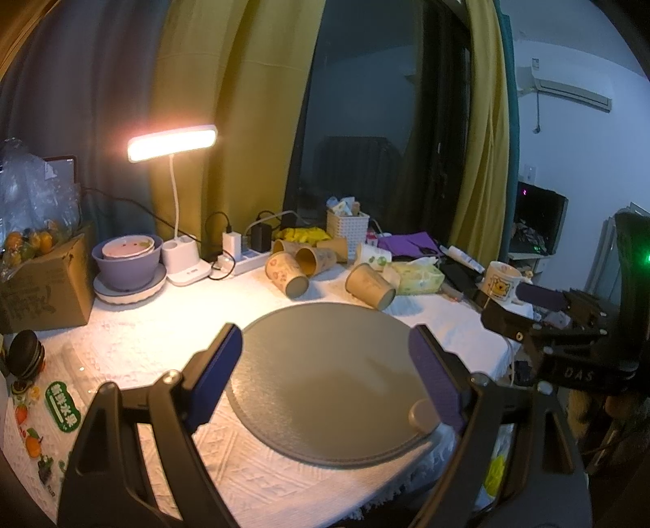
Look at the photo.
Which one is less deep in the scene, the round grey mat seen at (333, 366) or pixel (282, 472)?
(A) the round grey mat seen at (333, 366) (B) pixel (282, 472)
(B) pixel (282, 472)

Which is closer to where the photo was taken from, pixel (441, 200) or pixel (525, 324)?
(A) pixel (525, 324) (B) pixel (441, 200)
(A) pixel (525, 324)

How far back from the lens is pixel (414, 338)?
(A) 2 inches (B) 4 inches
(B) 4 inches

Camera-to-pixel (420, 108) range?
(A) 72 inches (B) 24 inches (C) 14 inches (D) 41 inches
(D) 41 inches

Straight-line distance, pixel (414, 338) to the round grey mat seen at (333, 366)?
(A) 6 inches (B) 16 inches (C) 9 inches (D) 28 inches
(C) 9 inches

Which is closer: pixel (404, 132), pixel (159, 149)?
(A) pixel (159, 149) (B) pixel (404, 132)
(A) pixel (159, 149)

